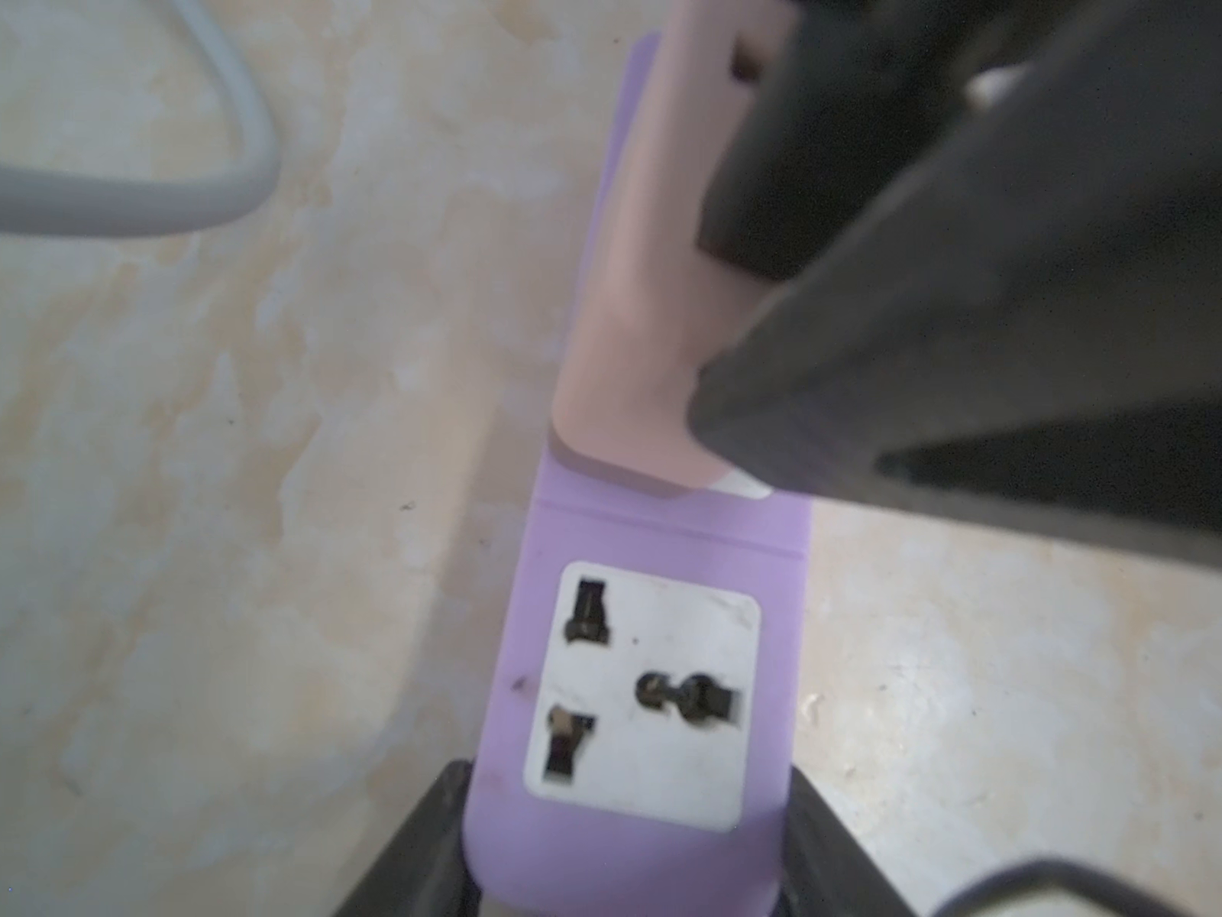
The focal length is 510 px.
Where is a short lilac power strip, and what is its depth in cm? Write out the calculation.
Location: (560, 857)
Edges: (495, 672), (792, 727)
Size in the image = sqrt((792 - 495)**2 + (727 - 672)**2) = 302 px
Actual size ~ 4.3 cm
Depth = focal length * actual size / size in the image = 510 * 4.3 / 302 = 7.3 cm
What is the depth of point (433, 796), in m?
0.08
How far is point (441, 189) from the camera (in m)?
0.13
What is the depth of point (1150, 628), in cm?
11.6
